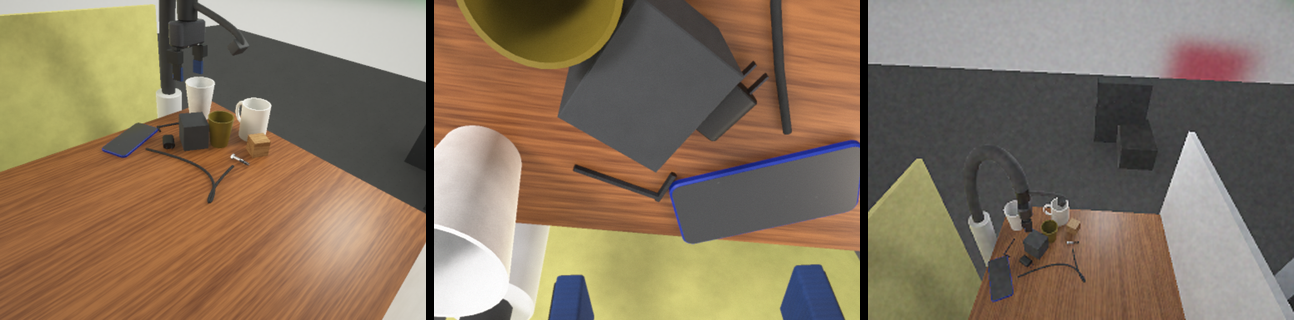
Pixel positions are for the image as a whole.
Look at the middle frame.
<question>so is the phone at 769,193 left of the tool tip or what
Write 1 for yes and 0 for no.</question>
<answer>0</answer>
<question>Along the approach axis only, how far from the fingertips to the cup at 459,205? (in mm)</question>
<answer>87 millimeters</answer>
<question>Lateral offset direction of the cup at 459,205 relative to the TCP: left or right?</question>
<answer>left</answer>
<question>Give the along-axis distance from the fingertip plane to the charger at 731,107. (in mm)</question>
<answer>164 millimeters</answer>
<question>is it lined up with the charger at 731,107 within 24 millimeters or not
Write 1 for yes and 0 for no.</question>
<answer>0</answer>
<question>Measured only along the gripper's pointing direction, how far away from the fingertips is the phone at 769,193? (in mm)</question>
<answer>174 millimeters</answer>
